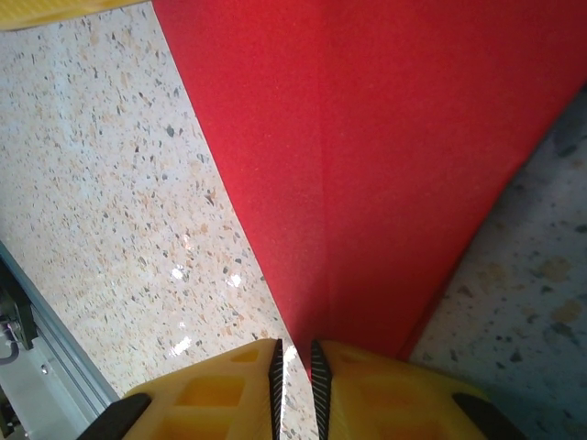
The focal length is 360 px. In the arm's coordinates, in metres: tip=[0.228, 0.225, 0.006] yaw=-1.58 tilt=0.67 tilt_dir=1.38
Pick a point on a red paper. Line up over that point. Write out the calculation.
Red paper: at (370, 127)
Where the gripper would land: (304, 352)
Error right in the image ≈ 0.015 m
Error up in the image ≈ 0.058 m
Image right, in the arm's axes = (cos(yaw), sin(yaw)) = (cos(-1.58), sin(-1.58)) = (-0.009, -1.000)
Image up, in the arm's axes = (-sin(yaw), cos(yaw)) = (1.000, -0.009)
Move = error right · image right + error up · image up = 0.015 · (-0.009, -1.000) + 0.058 · (1.000, -0.009) = (0.058, -0.016) m
Target = tip + move = (0.228, 0.225) + (0.058, -0.016) = (0.286, 0.209) m
Distance to move = √(0.058² + (-0.016)²) = 0.060 m
Lined up before the move (within 0.02 m)? 0.060 ≥ 0.02, so no
